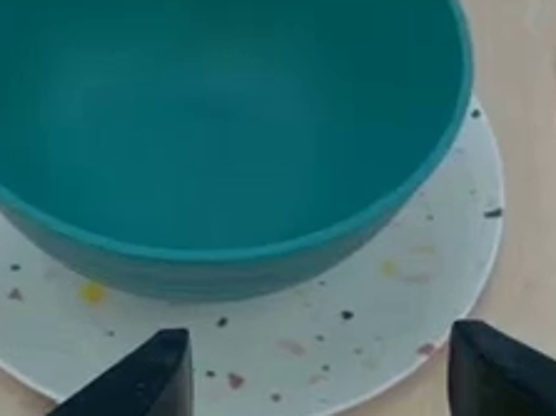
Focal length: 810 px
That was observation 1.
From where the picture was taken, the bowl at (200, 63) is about 29 cm away.
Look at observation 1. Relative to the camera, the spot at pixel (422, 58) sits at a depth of 24 cm.
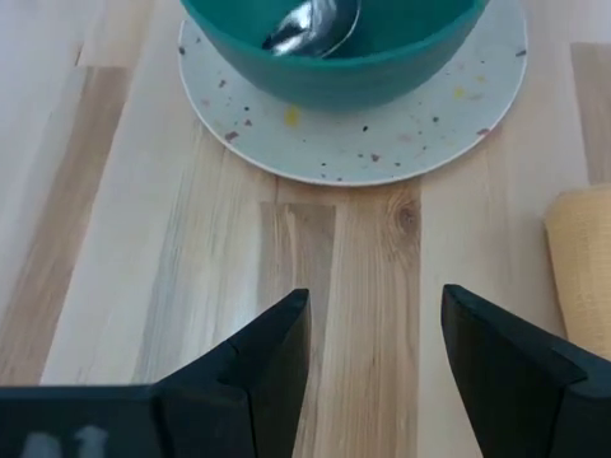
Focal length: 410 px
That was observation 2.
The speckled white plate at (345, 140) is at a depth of 23 cm.
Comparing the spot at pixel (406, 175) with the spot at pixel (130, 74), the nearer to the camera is the spot at pixel (406, 175).
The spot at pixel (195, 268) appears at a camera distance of 21 cm.
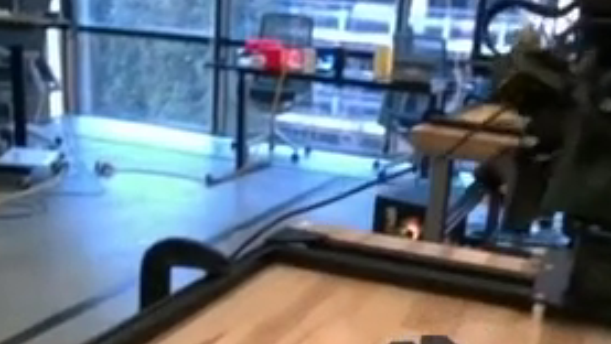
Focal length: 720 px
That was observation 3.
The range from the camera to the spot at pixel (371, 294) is 76 cm.
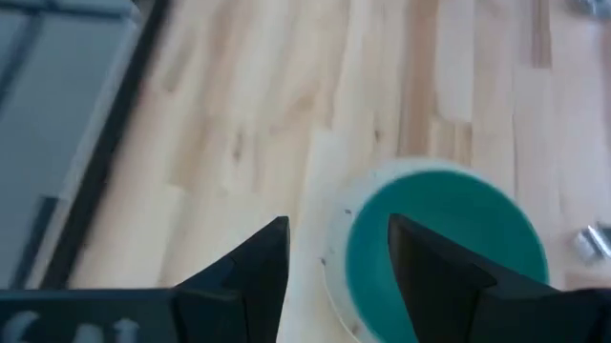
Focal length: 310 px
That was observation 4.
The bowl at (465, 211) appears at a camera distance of 28 cm.
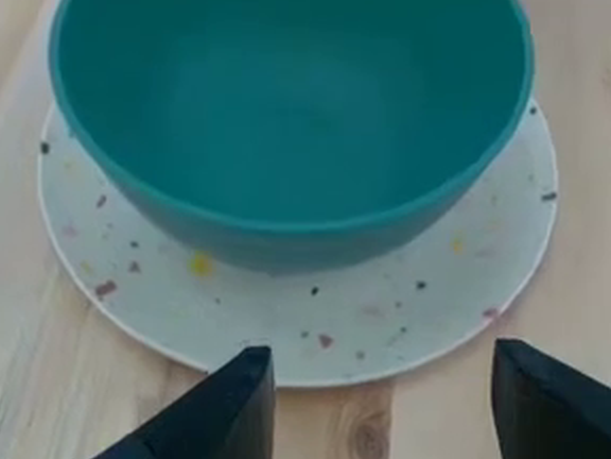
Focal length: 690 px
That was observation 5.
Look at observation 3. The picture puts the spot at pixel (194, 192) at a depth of 463 cm.
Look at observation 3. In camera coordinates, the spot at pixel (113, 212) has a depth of 409 cm.
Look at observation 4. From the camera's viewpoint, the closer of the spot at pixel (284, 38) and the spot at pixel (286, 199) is the spot at pixel (286, 199).
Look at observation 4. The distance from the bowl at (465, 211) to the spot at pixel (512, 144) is 12 cm.
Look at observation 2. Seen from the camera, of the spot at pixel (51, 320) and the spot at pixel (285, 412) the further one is the spot at pixel (51, 320).
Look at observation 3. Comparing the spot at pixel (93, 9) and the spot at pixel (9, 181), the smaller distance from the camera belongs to the spot at pixel (9, 181).
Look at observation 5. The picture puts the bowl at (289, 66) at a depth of 28 cm.
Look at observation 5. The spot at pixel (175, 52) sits 26 cm from the camera.
